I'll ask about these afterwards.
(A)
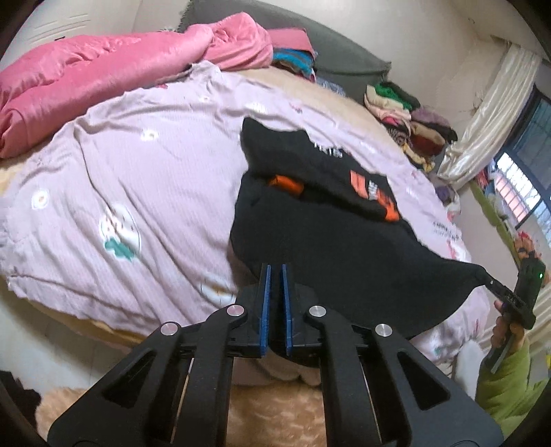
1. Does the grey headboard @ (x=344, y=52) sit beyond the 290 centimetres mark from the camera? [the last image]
No.
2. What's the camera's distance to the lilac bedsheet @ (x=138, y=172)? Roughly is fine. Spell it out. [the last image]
Twenty-three centimetres.
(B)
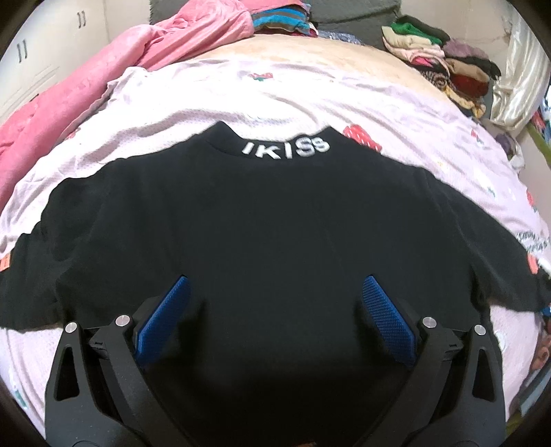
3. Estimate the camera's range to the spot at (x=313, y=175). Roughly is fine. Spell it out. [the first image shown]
Thirty-five centimetres.
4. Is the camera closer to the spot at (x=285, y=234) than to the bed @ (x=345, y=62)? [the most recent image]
Yes.
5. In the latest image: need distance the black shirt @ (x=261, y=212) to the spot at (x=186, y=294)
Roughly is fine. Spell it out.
Eight centimetres.
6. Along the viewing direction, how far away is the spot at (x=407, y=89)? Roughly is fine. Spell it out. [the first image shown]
One hundred eighty centimetres.
